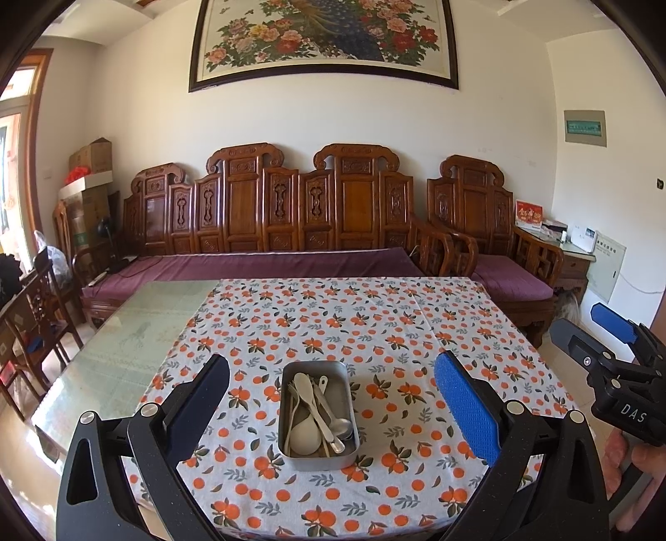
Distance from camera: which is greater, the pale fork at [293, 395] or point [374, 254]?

That would be point [374, 254].

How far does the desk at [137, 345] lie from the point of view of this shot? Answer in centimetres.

It's roughly 55.5 cm from the lens.

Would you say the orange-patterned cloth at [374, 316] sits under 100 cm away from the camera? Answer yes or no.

yes

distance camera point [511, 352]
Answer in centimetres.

Close to 54.5 cm.

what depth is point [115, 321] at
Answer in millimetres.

Roughly 638 mm from the viewpoint.

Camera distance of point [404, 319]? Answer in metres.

The depth is 0.704 m.

